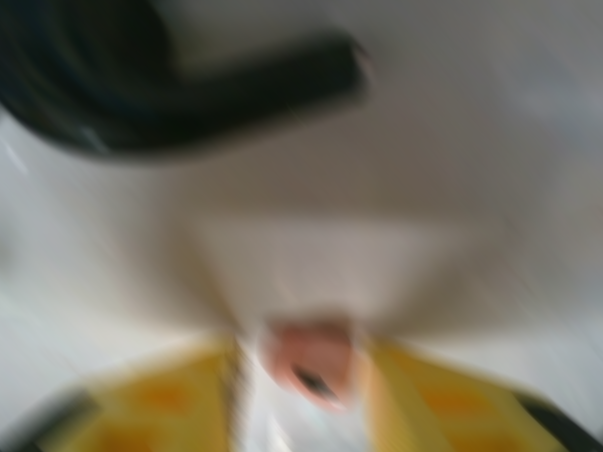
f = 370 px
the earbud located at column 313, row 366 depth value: 8.0 cm.
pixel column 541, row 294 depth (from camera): 7.4 cm.
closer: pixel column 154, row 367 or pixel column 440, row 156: Pixel column 440, row 156.
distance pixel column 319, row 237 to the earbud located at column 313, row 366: 3.4 cm.
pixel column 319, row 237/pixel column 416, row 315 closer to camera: Pixel column 319, row 237.
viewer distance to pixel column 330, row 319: 8.5 cm.
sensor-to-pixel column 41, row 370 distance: 11.9 cm.
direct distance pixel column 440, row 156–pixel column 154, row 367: 6.6 cm.
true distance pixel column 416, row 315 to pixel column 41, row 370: 11.9 cm.
